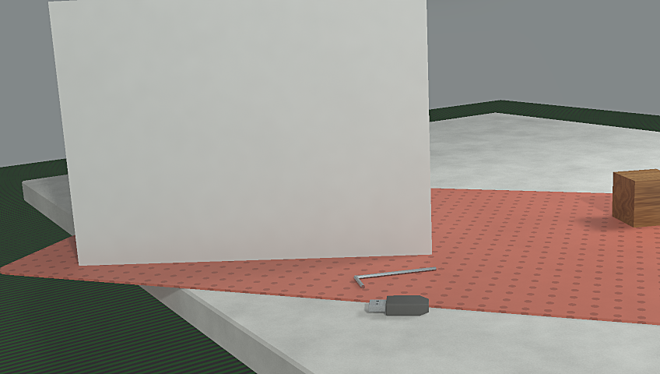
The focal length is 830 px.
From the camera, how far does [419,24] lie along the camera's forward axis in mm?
654

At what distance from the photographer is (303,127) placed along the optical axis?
676 millimetres

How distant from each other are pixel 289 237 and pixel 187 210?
87 millimetres

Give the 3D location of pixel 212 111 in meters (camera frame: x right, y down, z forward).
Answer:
(-0.096, -0.062, 0.677)

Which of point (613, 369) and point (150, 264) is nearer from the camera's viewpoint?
point (613, 369)

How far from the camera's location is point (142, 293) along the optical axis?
8.546ft

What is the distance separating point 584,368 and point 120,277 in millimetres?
373

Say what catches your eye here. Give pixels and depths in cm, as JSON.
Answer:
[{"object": "USB stick", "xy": [401, 305], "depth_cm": 56.4}, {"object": "hex key", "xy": [391, 273], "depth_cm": 64.4}, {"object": "cube", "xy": [637, 197], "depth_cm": 73.8}]

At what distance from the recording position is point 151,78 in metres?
0.67

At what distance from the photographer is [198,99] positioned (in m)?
0.68

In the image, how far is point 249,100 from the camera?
0.67 meters

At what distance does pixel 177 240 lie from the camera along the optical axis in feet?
2.30

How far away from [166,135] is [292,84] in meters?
0.11

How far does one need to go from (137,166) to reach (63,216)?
29.2cm

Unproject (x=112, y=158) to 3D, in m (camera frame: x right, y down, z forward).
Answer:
(-0.180, -0.023, 0.689)

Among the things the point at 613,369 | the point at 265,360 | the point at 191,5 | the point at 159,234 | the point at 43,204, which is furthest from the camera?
the point at 43,204

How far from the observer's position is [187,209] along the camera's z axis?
0.70m

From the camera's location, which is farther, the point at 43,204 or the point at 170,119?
the point at 43,204
